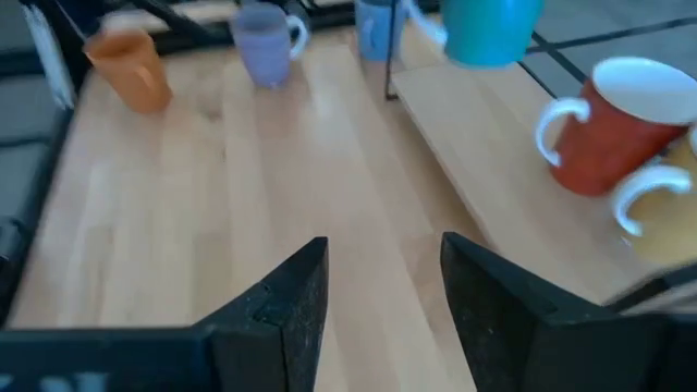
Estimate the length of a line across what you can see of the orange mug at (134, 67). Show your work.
Real size ≈ 7.7 cm
Edges: (111, 84), (156, 53)
Apparent size = √((156 - 111)² + (84 - 53)²) = 55 px
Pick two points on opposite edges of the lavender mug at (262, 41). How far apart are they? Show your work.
Real size ≈ 10.3 cm
Edges: (230, 23), (292, 59)
Apparent size = √((292 - 230)² + (59 - 23)²) = 72 px
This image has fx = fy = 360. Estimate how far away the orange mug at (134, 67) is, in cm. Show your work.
Depth = focal length · real size / apparent size = 360 · 7.7 / 55 = 50.4 cm
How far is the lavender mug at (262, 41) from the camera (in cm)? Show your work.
Depth = focal length · real size / apparent size = 360 · 10.3 / 72 = 51.5 cm
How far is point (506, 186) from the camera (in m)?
0.40
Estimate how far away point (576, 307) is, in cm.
6.2
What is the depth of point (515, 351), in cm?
6.6
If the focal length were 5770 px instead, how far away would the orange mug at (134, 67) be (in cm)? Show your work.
Depth = focal length · real size / apparent size = 5770 · 7.7 / 55 = 807.8 cm
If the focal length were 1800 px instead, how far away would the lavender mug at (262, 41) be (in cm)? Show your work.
Depth = focal length · real size / apparent size = 1800 · 10.3 / 72 = 257.5 cm
